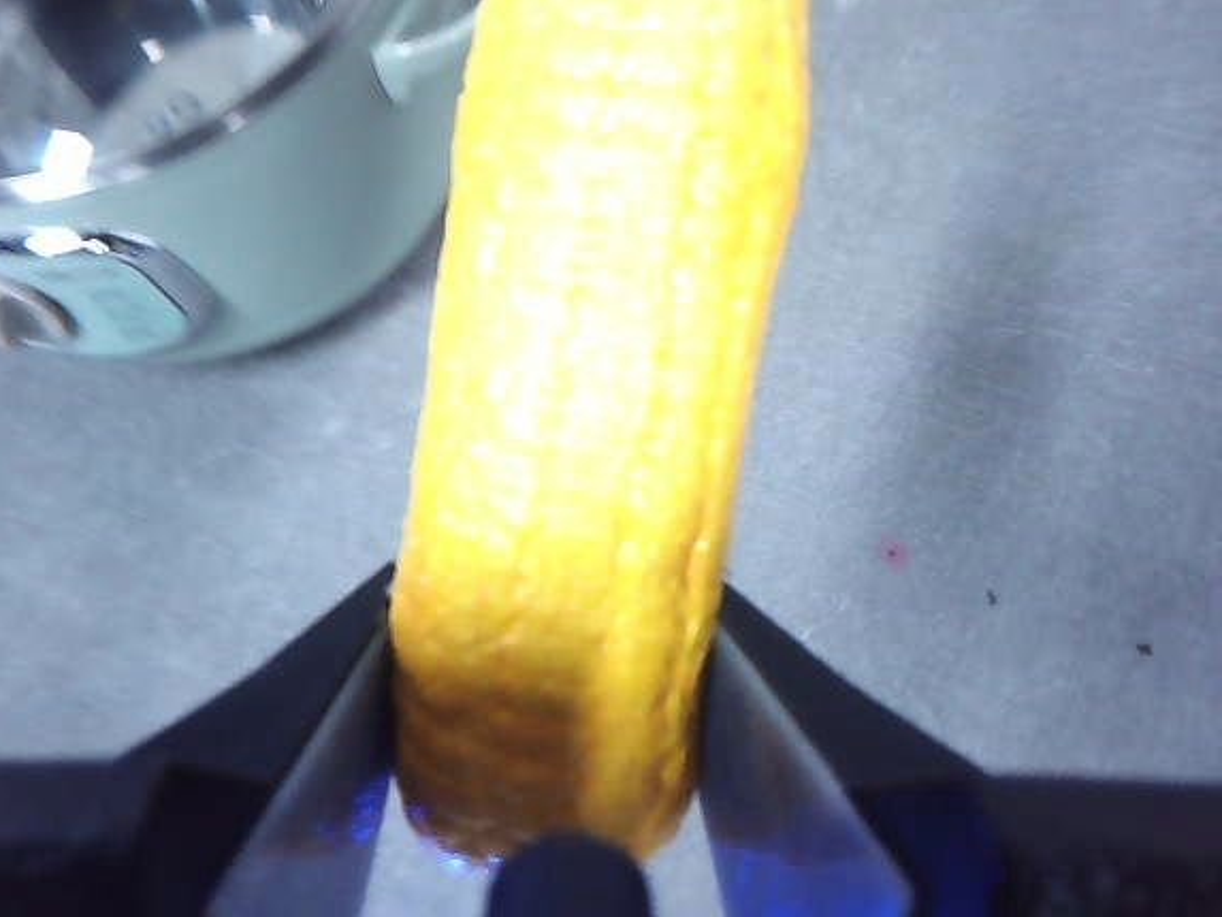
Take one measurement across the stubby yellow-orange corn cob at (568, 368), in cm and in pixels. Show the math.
Physical span ≈ 3.9 cm
Opposite edges: (428, 349), (752, 393)
Apparent span = sqrt((752 - 428)^2 + (393 - 349)^2) = 327 px
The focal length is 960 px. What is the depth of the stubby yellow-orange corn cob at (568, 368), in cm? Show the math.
Distance from the camera = focal length * physical span / apparent span = 960 * 3.9 / 327 = 11.4 cm
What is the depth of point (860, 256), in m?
0.41
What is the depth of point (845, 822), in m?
0.09
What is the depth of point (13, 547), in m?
0.40
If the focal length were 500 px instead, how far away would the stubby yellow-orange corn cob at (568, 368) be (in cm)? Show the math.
Distance from the camera = focal length * physical span / apparent span = 500 * 3.9 / 327 = 6.0 cm
